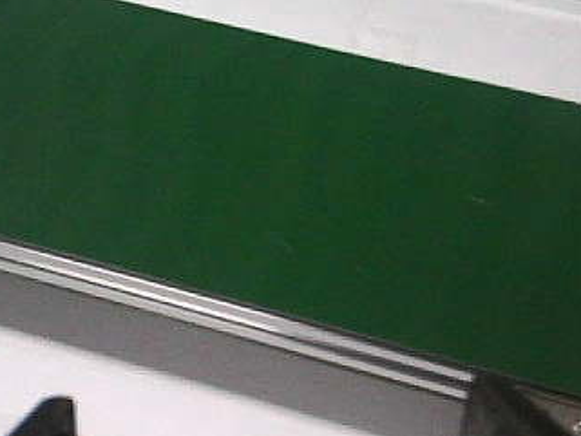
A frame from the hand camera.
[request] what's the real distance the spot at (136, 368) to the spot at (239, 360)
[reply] 45 millimetres
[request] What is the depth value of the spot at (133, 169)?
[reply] 367 millimetres
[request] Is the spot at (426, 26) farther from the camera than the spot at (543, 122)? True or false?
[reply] true
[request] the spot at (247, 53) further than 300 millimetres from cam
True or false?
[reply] true
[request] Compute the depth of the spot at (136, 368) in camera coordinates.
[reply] 389 millimetres
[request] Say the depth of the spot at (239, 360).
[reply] 396 millimetres
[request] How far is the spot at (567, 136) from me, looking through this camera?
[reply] 393 millimetres
